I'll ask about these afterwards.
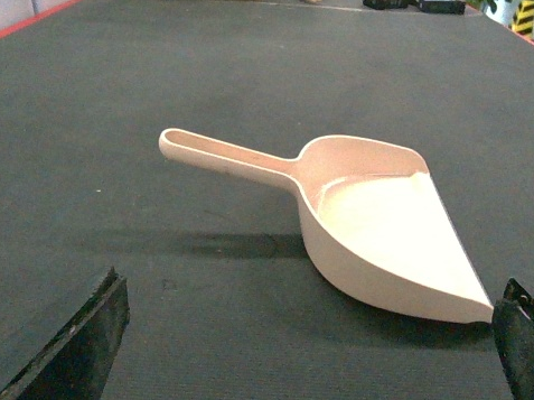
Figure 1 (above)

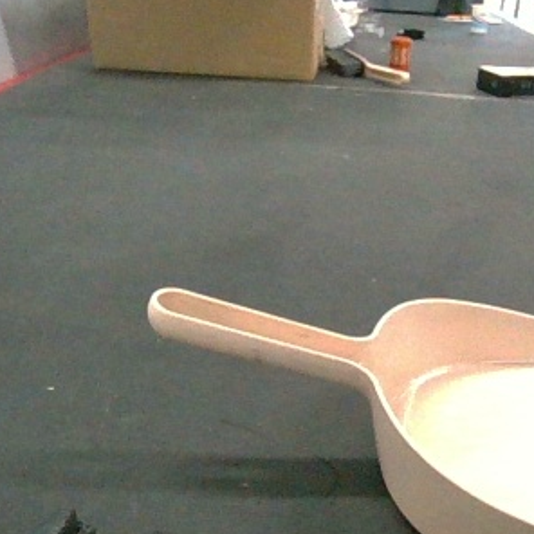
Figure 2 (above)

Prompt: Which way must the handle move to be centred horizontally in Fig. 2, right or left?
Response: right

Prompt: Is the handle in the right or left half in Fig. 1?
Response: left

